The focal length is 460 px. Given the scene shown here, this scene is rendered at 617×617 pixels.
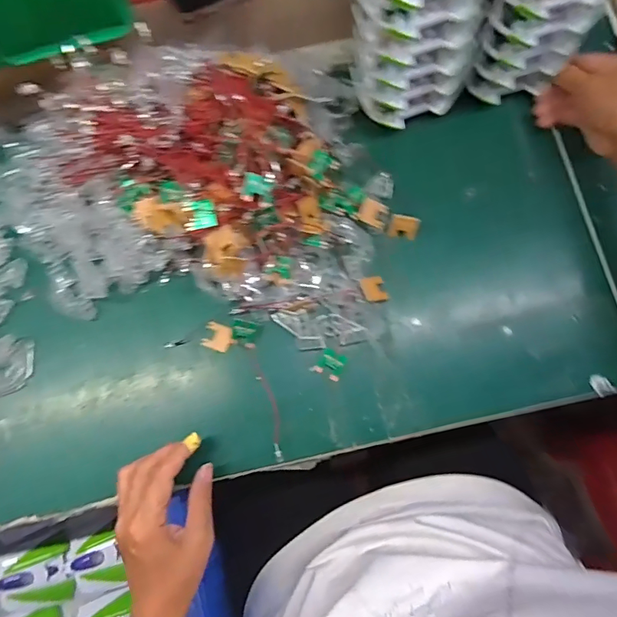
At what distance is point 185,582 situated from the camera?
0.36 meters

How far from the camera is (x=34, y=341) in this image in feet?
1.46

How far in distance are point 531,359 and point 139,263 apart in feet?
1.29

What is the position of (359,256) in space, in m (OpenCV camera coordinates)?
(0.050, -0.052, 0.466)

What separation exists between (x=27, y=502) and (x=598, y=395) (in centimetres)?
54.2

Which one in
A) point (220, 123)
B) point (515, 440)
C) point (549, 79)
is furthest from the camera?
point (515, 440)

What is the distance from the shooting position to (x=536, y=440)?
108.0 centimetres

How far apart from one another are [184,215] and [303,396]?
0.659ft

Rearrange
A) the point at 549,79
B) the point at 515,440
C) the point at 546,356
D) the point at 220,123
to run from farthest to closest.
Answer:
the point at 515,440, the point at 549,79, the point at 546,356, the point at 220,123

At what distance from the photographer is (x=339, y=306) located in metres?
0.46

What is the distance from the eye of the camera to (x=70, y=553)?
621mm

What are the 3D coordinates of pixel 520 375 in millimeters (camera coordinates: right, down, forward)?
(205, 65, 455)

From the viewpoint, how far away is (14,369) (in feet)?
1.43

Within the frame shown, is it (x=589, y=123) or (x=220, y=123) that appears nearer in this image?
(x=220, y=123)

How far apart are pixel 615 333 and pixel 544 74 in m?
0.28

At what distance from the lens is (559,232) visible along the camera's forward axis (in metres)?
0.49

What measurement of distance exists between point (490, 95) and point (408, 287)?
228 mm

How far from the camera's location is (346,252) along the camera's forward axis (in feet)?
1.53

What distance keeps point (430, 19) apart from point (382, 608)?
20.25 inches

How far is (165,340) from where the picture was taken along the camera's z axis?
45.0 centimetres

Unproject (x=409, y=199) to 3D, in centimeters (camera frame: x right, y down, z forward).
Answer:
(10.6, -11.5, 49.6)

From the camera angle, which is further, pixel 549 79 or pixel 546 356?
pixel 549 79

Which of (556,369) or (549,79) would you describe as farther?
(549,79)
